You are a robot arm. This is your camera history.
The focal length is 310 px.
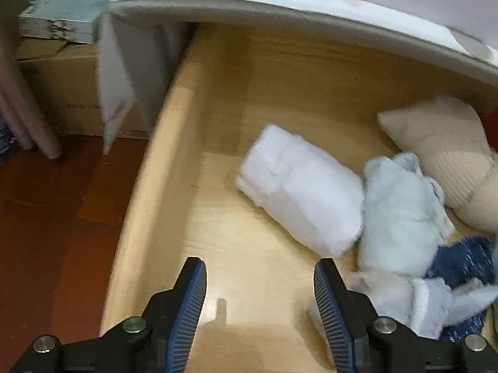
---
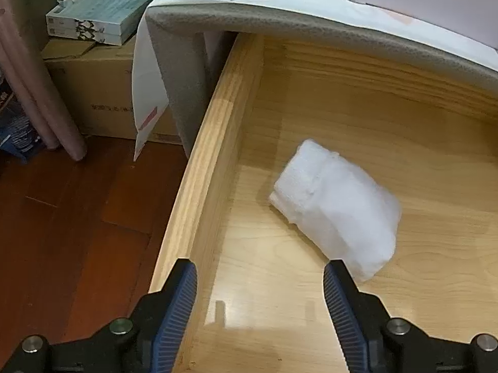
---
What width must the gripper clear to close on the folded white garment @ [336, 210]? 58 mm
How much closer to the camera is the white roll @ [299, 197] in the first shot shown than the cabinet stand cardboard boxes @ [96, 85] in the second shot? 287 mm
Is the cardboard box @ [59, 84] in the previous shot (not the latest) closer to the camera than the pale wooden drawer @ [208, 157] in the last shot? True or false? False
